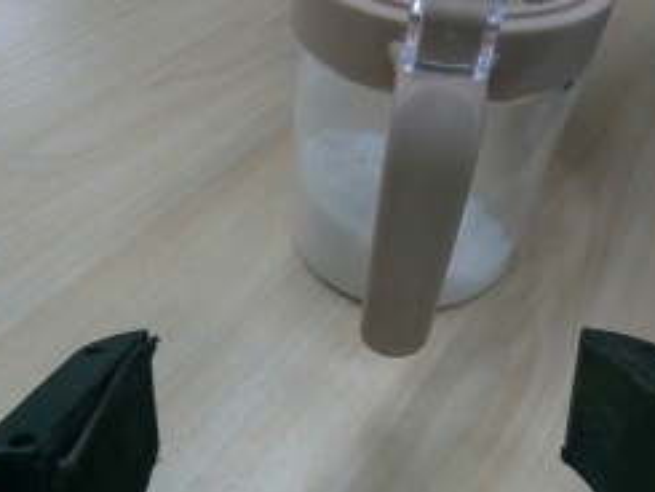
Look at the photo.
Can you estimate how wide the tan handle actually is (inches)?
0.7 inches.
